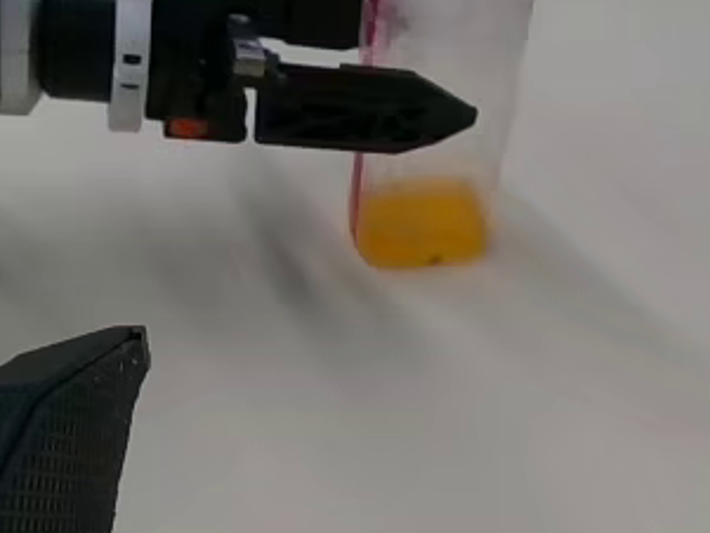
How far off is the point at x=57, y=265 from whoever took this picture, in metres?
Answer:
Approx. 0.356 m
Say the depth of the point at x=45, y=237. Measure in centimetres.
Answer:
Approx. 37.0 cm
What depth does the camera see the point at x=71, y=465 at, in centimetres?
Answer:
Approx. 8.1 cm
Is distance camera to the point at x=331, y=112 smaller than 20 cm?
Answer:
No
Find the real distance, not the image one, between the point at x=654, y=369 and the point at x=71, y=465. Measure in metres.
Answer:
Approx. 0.291 m
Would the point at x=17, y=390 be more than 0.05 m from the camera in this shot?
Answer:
Yes
